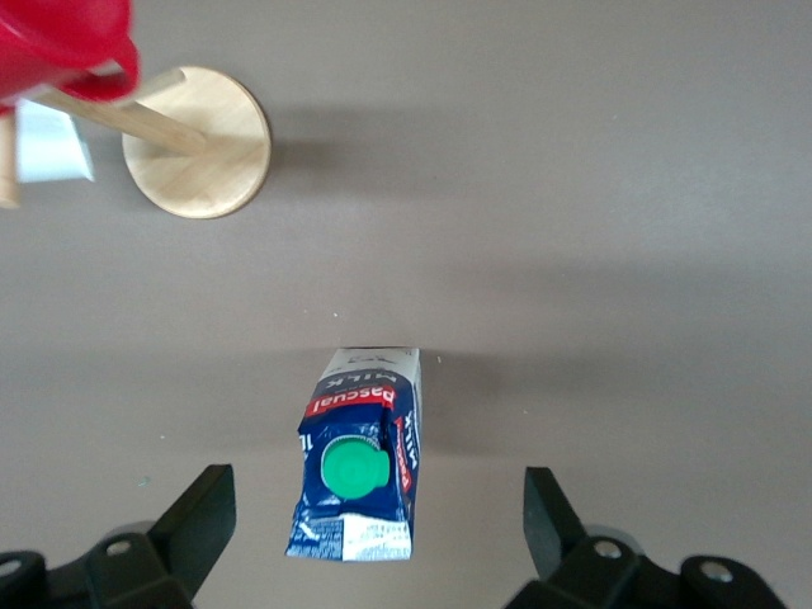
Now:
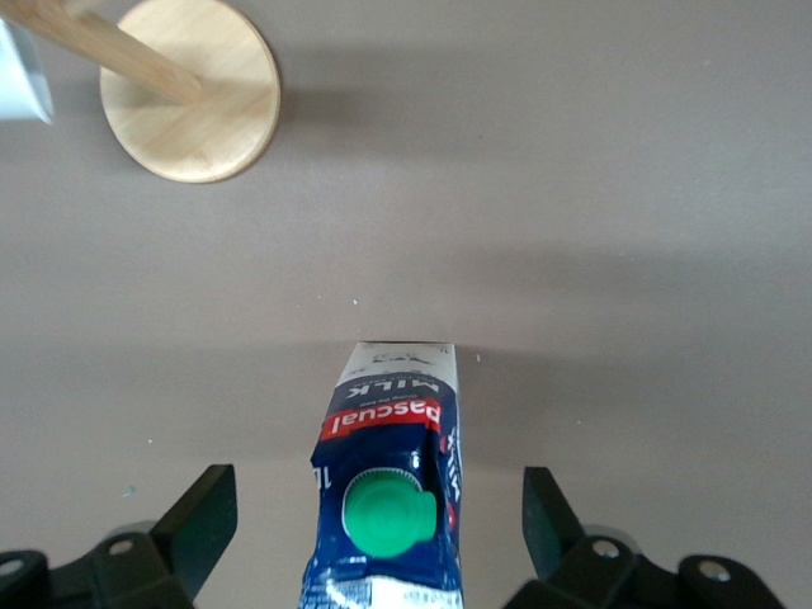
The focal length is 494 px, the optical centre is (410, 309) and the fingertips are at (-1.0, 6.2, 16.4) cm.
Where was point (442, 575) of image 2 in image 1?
[394, 511]
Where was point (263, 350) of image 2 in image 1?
[258, 356]
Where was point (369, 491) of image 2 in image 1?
[340, 451]
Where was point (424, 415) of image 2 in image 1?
[381, 397]
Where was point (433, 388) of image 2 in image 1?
[391, 379]
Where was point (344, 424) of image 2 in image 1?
[322, 405]
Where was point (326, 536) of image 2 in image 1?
[309, 486]
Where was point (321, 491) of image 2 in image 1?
[305, 452]
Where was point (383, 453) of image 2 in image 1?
[351, 425]
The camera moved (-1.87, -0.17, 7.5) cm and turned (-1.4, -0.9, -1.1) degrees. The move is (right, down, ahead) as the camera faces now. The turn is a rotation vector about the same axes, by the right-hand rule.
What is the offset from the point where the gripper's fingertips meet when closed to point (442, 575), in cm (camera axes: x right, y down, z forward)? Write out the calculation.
Same point in image 1: (394, 511)
Lens distortion: small
Without the rotation = (394, 511) rotated by (1.4, 0.9, 1.1) degrees = (398, 497)
Parallax in y = 497 - 575 = -78 px
Pixels from centre = 497 - 309 = 188 px
Depth = (focal length * move down - pixels from centre * move ahead) / parallax = (494 * (-0.17) - 188 * 7.5) / (-78) = (-83.98 - 1410) / (-78) = -1493.98 / (-78) = 19.2 cm
Right of the camera = (x - centre x) * depth / focal length = (442 - 410) * 19.2 / 494 = 1.2 cm
Down from the camera = (y - centre y) * depth / focal length = (575 - 309) * 19.2 / 494 = 10.3 cm
From the fingertips = (right, down, depth) - fingertips = (1.2, 10.3, 19.2) - (-1.0, 6.2, 16.4) = (2.2, 4.1, 2.8) cm
Would the fingertips close on that exact spot? no
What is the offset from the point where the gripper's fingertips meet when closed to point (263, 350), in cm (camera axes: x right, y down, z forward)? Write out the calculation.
Same point in image 1: (258, 356)
Lens distortion: small
Without the rotation = (258, 356) rotated by (1.4, 0.9, 1.1) degrees = (266, 341)
Parallax in y = 341 - 350 = -9 px, too small to triangulate
Depth by eye ≈ 38.4 cm
Right of the camera = (x - centre x) * depth / focal length = (263 - 410) * 38.4 / 494 = -11.4 cm
Down from the camera = (y - centre y) * depth / focal length = (350 - 309) * 38.4 / 494 = 3.2 cm
From the fingertips = (right, down, depth) - fingertips = (-11.4, 3.2, 38.4) - (-1.0, 6.2, 16.4) = (-10.4, -3.0, 22.0) cm
Would the fingertips close on that exact spot? no
